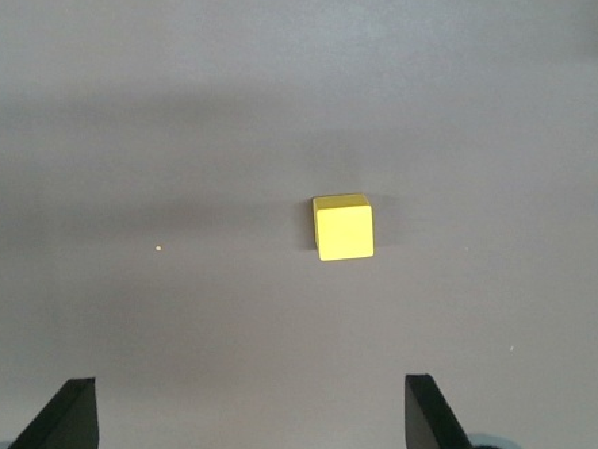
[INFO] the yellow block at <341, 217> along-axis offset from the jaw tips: 31 cm
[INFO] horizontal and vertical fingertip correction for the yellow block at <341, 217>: right by 6 cm and up by 0 cm
